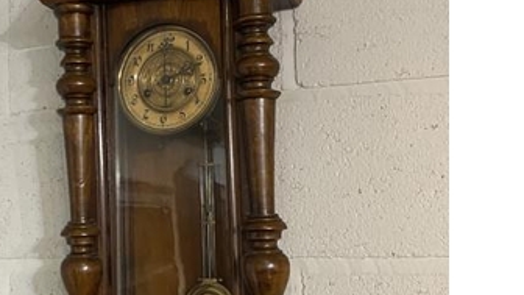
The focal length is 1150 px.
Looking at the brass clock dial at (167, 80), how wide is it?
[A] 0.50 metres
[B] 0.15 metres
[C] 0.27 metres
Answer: B
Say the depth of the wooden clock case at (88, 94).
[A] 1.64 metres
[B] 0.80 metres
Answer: A
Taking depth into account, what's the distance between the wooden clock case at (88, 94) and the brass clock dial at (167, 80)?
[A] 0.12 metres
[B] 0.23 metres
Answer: A
